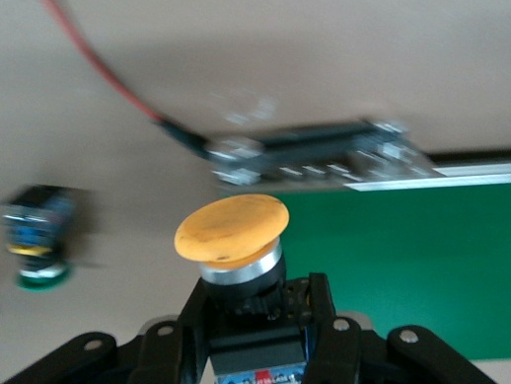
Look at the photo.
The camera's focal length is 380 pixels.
The yellow-capped button at pixel (x=232, y=228) is approximately 1.6 inches in width.
distance from the yellow-capped button at pixel (x=232, y=228) to the green tray at pixel (x=491, y=266) is roughly 7.8 inches
From the viewpoint of this photo, the yellow-capped button at pixel (x=232, y=228) is 5.1 inches away.
